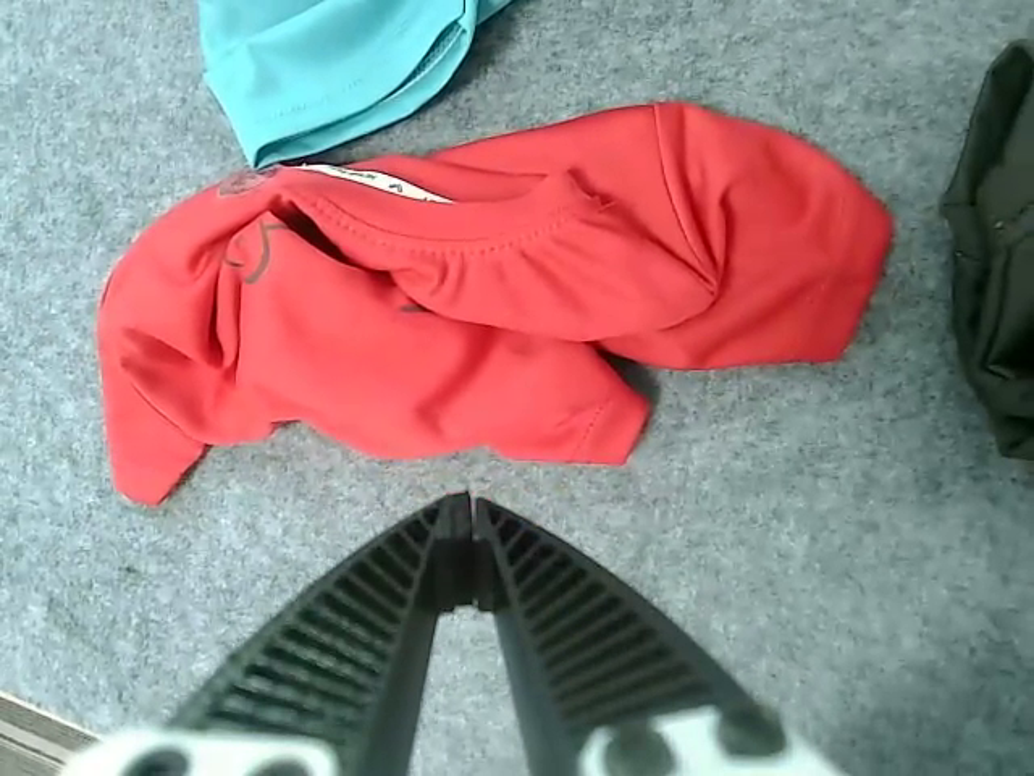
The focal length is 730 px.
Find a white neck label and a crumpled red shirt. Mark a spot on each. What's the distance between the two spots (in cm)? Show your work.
White neck label: pixel (378, 181), depth ≈ 24.3 cm
Crumpled red shirt: pixel (483, 291), depth ≈ 23.5 cm
Difference in the image plane ≈ 5.2 cm
Depth difference = 24.3 - 23.5 = 0.8 cm
Distance = sqrt(difference in the image plane^2 + depth difference^2) = sqrt(5.2^2 + 0.8^2) = 5.3 cm
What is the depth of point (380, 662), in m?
0.090
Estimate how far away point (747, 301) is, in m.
0.240
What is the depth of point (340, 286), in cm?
23.5
